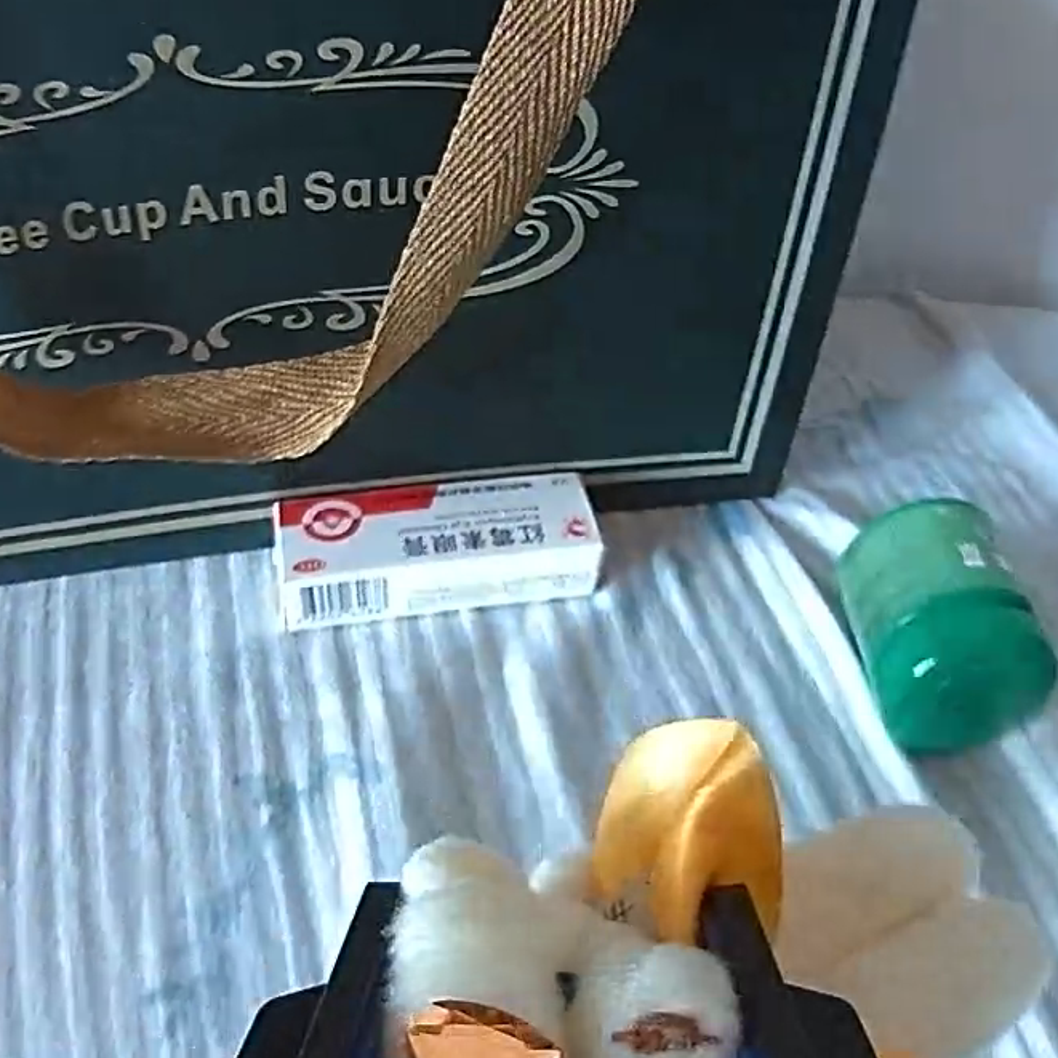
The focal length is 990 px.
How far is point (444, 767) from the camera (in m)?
0.20
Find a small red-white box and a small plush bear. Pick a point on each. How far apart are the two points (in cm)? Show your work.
Small red-white box: at (360, 556), depth ≈ 20.8 cm
Small plush bear: at (557, 1018), depth ≈ 9.5 cm
Offset in the image plane ≈ 7.2 cm
Depth offset = 20.8 - 9.5 = 11.3 cm
Straight-line distance = sqrt(offset in the image plane^2 + depth offset^2) = sqrt(7.2^2 + 11.3^2) = 13.4 cm
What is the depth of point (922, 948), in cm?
12.5
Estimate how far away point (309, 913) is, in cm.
17.3
